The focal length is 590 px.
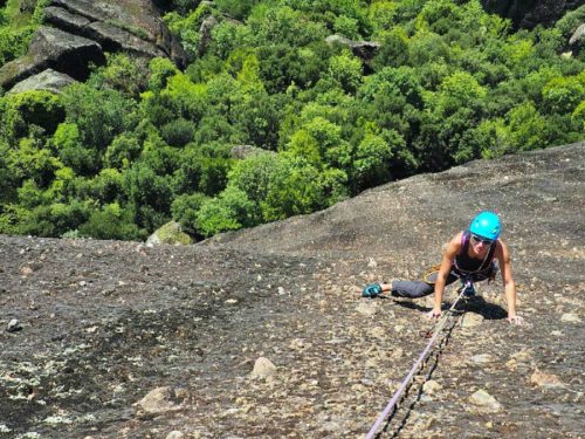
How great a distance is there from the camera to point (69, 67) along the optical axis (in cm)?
5776

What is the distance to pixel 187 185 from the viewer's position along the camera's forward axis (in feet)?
151

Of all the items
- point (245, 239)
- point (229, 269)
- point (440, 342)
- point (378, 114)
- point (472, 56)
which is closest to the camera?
point (440, 342)

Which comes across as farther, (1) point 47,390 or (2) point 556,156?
(2) point 556,156

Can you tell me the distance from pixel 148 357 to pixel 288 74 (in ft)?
170

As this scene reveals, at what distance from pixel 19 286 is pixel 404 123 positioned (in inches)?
1466

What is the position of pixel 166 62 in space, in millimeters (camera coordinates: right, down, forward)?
(-12455, -15551, 59199)

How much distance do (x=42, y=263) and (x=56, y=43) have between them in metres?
52.0

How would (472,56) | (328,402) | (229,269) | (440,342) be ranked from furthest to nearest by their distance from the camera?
(472,56)
(229,269)
(440,342)
(328,402)

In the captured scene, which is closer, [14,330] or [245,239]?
[14,330]

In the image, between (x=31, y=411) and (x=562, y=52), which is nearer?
(x=31, y=411)

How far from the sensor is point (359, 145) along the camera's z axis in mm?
39483

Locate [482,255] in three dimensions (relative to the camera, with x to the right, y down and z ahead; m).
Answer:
(2.45, 0.47, 7.54)

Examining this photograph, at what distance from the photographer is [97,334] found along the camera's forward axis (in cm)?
810

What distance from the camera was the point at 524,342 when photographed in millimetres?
7641

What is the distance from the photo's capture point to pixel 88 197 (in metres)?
48.7

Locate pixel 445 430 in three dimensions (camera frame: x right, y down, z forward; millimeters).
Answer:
(1460, 2013, 5605)

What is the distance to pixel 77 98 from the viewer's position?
5367 centimetres

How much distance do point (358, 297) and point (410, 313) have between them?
3.41 ft

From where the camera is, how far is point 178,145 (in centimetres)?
5128

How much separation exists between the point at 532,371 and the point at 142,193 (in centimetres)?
4176

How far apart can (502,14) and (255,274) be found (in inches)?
2455

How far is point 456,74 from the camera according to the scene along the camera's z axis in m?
49.8
